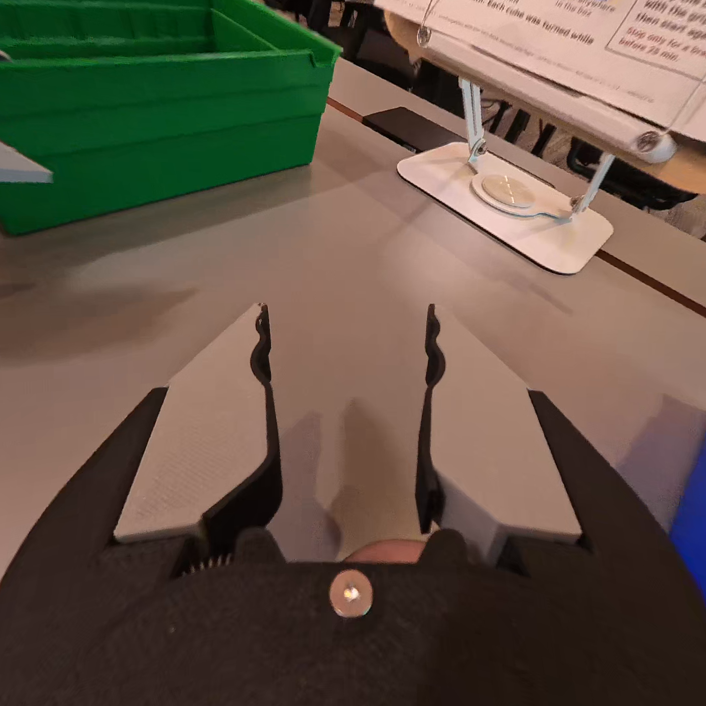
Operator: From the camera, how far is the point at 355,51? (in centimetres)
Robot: 140.1 cm.
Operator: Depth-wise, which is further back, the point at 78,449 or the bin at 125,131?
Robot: It would be the bin at 125,131.
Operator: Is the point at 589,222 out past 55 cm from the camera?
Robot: no
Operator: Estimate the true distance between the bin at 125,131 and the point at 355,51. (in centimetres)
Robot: Just about 156.3 cm.
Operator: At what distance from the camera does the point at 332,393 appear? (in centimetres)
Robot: Around 22.2 cm.
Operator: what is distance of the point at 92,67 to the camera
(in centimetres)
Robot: Roughly 20.1 cm.
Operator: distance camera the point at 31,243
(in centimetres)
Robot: 24.4 cm.
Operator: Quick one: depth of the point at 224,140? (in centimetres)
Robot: It's 29.6 cm away.
